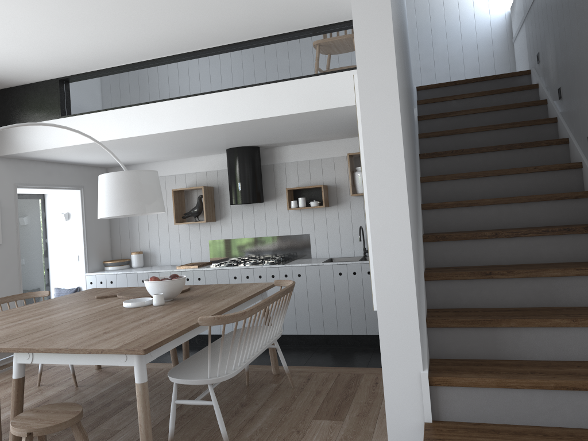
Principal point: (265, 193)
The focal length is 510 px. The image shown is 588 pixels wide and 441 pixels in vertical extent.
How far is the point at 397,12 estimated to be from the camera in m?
2.79

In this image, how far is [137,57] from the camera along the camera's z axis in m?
4.62

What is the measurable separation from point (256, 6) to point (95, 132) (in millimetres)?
2135

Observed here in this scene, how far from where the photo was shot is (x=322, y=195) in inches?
230

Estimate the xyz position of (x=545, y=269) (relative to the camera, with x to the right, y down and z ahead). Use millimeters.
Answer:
(1417, 385, 2562)

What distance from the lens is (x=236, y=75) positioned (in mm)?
4514

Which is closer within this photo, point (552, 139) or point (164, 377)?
point (552, 139)

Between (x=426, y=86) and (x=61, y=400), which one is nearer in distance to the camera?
(x=61, y=400)

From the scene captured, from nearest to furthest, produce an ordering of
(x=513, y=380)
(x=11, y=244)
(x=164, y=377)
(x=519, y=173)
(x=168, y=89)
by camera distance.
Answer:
(x=513, y=380)
(x=519, y=173)
(x=164, y=377)
(x=168, y=89)
(x=11, y=244)

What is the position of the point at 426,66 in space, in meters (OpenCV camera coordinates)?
(1.82, -1.44, 5.74)

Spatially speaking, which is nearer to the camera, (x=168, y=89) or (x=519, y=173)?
(x=519, y=173)

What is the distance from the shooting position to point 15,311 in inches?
150

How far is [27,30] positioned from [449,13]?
4340mm

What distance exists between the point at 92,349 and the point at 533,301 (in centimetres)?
222

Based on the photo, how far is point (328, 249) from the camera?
6.07 metres

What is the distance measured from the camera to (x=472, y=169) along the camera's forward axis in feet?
12.2

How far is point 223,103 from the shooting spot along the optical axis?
4.47 meters

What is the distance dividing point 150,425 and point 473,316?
164 centimetres

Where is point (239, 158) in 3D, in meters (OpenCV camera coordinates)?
(-0.30, -0.42, 6.01)

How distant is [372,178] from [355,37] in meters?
0.66

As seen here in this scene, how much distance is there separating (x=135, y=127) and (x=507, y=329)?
3.57 m

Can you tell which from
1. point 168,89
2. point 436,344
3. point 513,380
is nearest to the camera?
point 513,380

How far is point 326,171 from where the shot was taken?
6091mm
